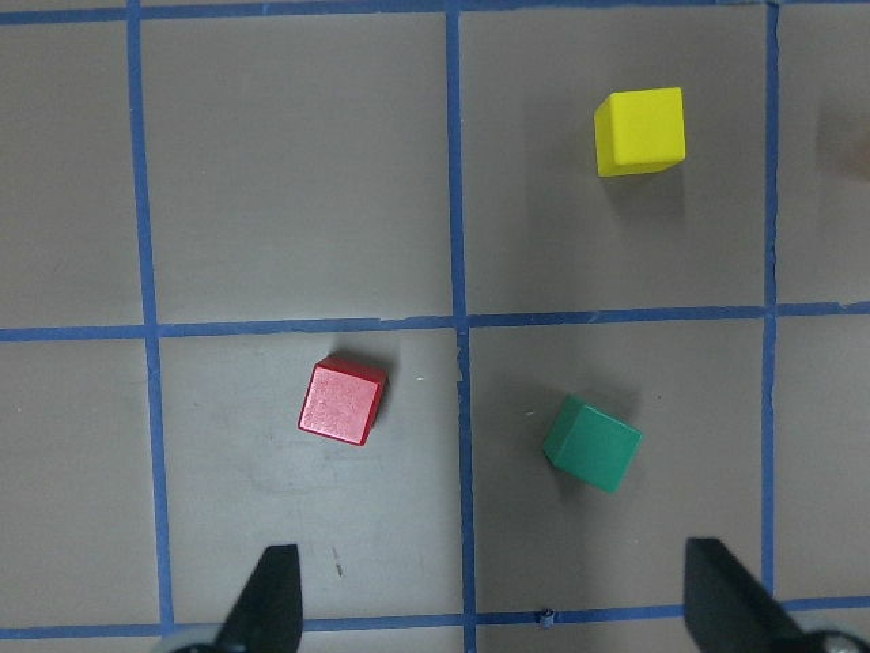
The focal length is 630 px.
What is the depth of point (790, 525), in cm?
50.3
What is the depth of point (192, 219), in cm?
48.0
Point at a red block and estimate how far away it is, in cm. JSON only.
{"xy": [343, 397], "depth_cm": 44.0}
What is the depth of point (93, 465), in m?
0.490
